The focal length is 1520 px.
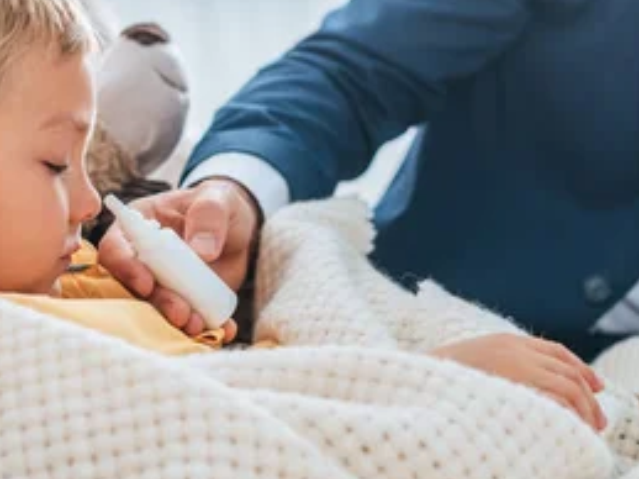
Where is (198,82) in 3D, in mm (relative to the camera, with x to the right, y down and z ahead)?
(-202, -262, 2530)

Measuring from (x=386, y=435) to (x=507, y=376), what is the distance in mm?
123

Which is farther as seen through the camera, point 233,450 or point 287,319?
point 287,319

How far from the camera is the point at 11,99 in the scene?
0.82 m

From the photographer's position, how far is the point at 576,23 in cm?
133

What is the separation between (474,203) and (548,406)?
2.21 feet

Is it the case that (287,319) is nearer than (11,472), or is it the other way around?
(11,472)

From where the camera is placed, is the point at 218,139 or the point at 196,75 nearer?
the point at 218,139

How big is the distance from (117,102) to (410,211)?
359 millimetres

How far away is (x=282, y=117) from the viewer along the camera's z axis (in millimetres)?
1185

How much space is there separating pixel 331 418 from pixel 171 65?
56 centimetres

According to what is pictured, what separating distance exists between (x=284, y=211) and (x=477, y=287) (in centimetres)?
35

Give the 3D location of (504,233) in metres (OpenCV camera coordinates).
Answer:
(0.17, -0.01, 1.35)

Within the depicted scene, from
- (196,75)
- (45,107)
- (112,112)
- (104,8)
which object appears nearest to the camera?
(45,107)

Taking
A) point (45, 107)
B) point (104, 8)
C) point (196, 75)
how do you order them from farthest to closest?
point (196, 75)
point (104, 8)
point (45, 107)

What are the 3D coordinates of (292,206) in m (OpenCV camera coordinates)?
(-0.02, -0.02, 1.04)

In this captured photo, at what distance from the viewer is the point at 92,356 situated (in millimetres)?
681

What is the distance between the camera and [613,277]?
4.27ft

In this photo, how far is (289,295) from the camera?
90 cm

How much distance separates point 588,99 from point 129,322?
23.8 inches

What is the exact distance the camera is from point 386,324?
36.3 inches

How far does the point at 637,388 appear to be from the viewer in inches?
39.9

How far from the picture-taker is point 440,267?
136 cm
